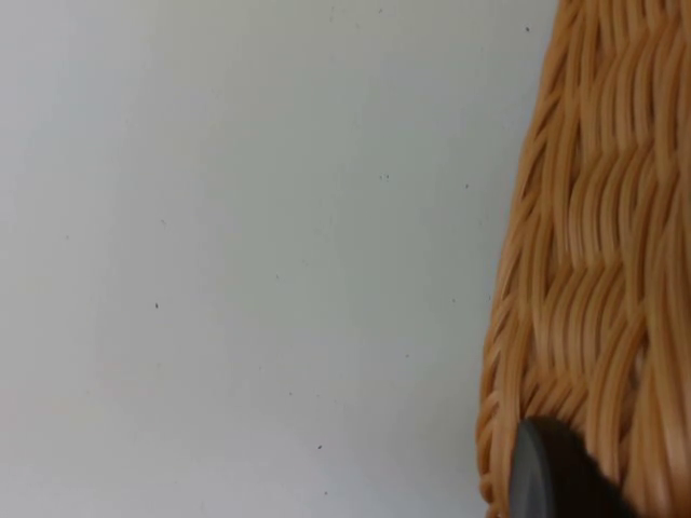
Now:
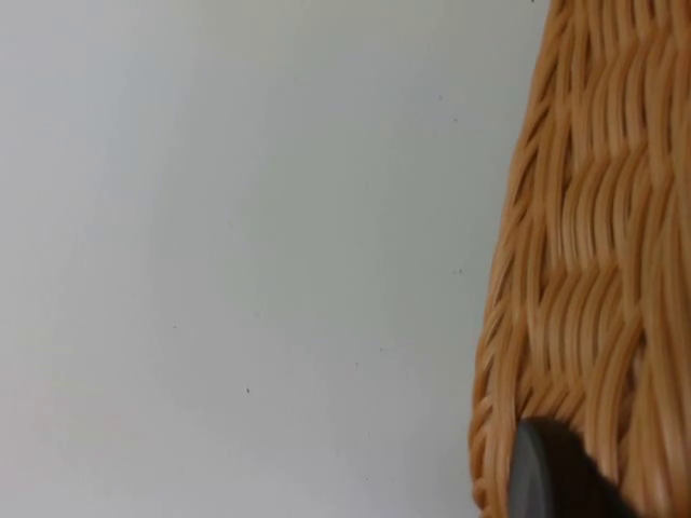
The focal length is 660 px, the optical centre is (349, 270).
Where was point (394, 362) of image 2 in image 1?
[320, 273]
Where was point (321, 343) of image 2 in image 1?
[239, 255]
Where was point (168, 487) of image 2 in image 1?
[74, 409]
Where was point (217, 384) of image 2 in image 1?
[124, 300]
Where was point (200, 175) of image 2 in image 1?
[91, 66]
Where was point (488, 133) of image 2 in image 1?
[418, 25]
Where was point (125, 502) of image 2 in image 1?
[26, 427]
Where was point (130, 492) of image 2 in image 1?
[30, 416]
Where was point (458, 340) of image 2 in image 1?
[388, 250]
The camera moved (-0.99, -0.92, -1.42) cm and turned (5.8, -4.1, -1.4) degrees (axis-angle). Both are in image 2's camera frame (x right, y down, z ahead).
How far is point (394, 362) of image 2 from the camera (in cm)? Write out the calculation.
Same point in image 1: (320, 273)
Lens distortion: small
Corrected for the turn = (320, 273) rotated by (-5.8, 4.1, 1.4) degrees = (366, 340)
Parallax in x = 366 - 394 = -28 px
Pixels from centre = 366 - 349 = 17 px
Depth = (focal length * move right - pixels from centre * move ahead) / parallax = (660 * (-0.99) - 17 * (-1.42)) / (-28) = (-653.4 - (-24.14)) / (-28) = -629.26 / (-28) = 22.5 cm
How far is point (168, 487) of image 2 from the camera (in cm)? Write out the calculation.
Same point in image 1: (74, 409)
Lens distortion: small
Corrected for the turn = (74, 409) rotated by (-5.8, 4.1, 1.4) degrees = (118, 469)
Parallax in x = 118 - 168 = -50 px
Pixels from centre = 118 - 349 = -231 px
Depth = (focal length * move right - pixels from centre * move ahead) / parallax = (660 * (-0.99) - (-231) * (-1.42)) / (-50) = (-653.4 - 328.02) / (-50) = -981.42 / (-50) = 19.6 cm
